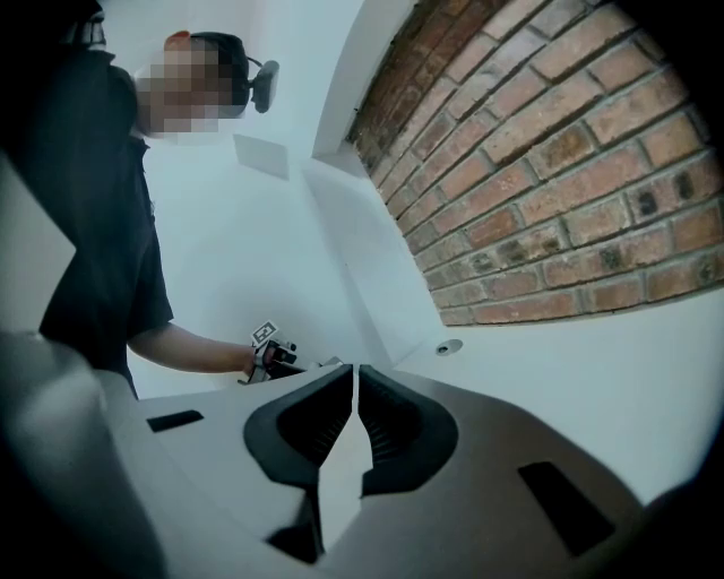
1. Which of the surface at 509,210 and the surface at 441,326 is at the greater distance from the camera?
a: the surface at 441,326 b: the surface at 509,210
a
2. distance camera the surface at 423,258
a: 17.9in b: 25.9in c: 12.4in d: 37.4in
a
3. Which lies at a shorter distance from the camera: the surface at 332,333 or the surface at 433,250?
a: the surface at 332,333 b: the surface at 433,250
b
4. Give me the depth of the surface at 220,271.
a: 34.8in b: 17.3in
b
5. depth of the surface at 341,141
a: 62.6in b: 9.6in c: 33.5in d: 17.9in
d
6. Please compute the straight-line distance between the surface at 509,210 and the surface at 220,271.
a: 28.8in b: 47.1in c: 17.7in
a
